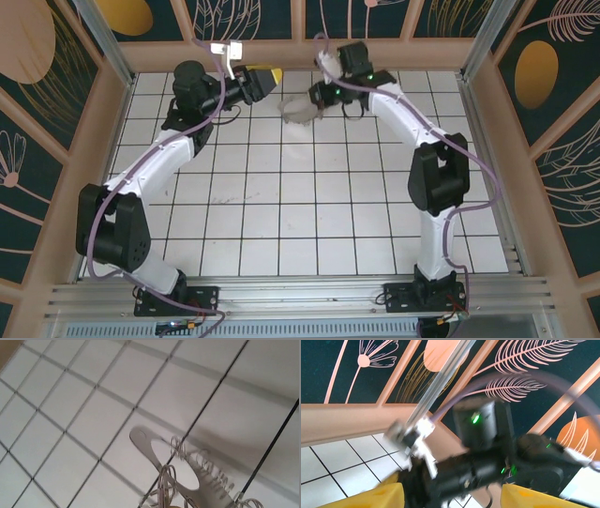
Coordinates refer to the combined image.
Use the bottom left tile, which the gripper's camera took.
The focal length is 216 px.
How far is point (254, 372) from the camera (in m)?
0.290
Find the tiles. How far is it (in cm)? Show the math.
Location: (67, 406)
Edges: (52, 419), (79, 380)
Span in the image = sqrt((79 - 52)**2 + (419 - 380)**2) = 47 px
True span ~ 9.0 cm
Distance from the camera = focal length * true span / span in the image = 216 * 9.0 / 47 = 41.4 cm
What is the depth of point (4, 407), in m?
0.474
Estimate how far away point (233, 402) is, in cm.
28.9
